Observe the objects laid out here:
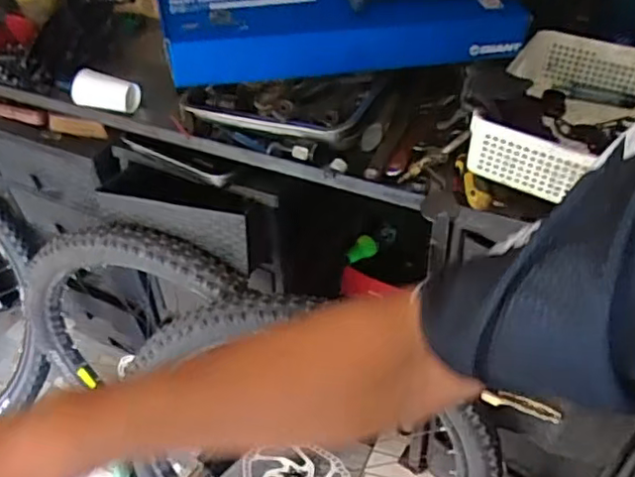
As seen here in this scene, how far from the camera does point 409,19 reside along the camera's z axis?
2.861 ft

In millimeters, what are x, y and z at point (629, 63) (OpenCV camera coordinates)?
(462, -260, 927)

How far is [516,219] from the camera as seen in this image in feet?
2.677

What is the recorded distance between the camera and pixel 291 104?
2.777 feet

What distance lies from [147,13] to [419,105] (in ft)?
2.111

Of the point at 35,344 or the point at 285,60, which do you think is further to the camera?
the point at 35,344

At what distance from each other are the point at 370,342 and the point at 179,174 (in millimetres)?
783

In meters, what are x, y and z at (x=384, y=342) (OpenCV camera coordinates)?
(0.039, 0.060, 0.363)

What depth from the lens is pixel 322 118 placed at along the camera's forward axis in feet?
2.783

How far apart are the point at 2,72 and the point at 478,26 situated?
82.9cm

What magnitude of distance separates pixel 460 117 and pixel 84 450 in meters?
0.672

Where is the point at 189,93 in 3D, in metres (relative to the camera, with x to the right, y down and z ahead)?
(-0.194, -0.220, 0.920)

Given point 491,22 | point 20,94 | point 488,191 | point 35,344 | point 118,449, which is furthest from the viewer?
point 35,344

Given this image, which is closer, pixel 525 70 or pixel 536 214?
pixel 536 214

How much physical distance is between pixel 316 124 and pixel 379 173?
11.4 centimetres

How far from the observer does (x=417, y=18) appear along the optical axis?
0.874m

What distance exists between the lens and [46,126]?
1.221 meters

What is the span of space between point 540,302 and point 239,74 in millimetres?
633

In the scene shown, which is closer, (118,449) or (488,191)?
(118,449)

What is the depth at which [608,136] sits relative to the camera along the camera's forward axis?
0.891 metres

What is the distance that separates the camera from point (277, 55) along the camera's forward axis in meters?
0.831

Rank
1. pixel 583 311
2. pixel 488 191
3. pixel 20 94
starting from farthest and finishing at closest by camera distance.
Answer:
pixel 20 94 → pixel 488 191 → pixel 583 311

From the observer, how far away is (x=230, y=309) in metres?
0.980
